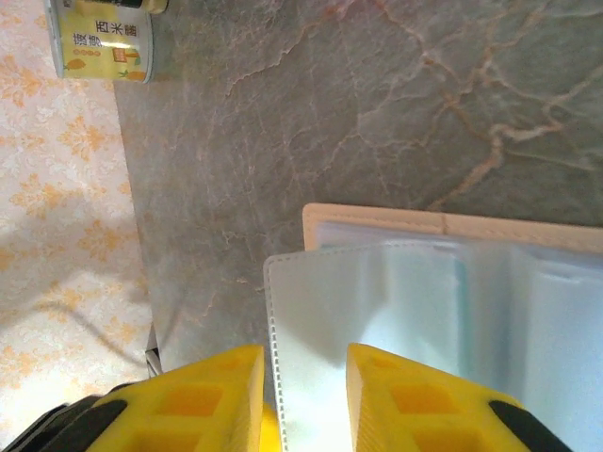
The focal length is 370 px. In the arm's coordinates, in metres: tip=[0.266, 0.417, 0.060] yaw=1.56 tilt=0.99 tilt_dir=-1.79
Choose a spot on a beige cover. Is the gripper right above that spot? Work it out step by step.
Beige cover: pixel (580, 239)
Where the gripper would land: (400, 321)
Offset right in the image ≈ 0.039 m
Offset up in the image ≈ 0.036 m
Image right, in the arm's axes = (cos(yaw), sin(yaw)) = (cos(1.56), sin(1.56)) = (0.011, 1.000)
Image up, in the arm's axes = (-sin(yaw), cos(yaw)) = (-1.000, 0.011)
Move = offset right × image right + offset up × image up = 0.039 × (0.011, 1.000) + 0.036 × (-1.000, 0.011) = (-0.036, 0.039) m
Target = tip + move = (0.266, 0.417) + (-0.036, 0.039) = (0.230, 0.456) m
Distance to move = √((-0.036)² + 0.039²) = 0.053 m
Lined up (within 0.02 m)? 0.053 ≥ 0.02, so no
